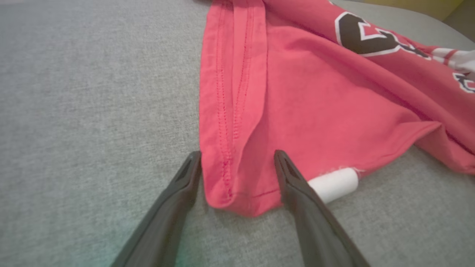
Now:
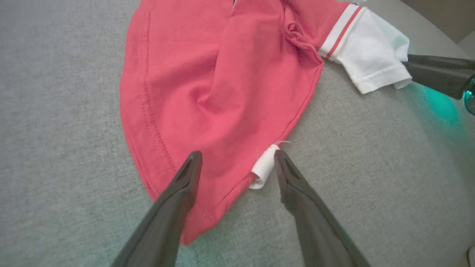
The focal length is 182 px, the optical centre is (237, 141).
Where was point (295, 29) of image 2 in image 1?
moved
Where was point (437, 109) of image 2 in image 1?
out of view
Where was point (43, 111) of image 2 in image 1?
out of view
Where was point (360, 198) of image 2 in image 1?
out of view
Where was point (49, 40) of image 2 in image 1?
out of view
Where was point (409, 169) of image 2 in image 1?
out of view
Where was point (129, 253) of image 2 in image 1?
on the gripper
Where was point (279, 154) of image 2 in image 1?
on the gripper
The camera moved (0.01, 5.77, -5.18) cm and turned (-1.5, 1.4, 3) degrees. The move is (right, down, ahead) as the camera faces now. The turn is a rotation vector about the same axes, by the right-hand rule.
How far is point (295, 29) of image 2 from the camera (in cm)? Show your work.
In image 1: it moved, so can't triangulate
Depth by eye ≈ 16.1 cm
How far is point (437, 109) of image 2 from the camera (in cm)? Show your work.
In image 1: out of view, so can't triangulate
Depth by eye ≈ 20.4 cm
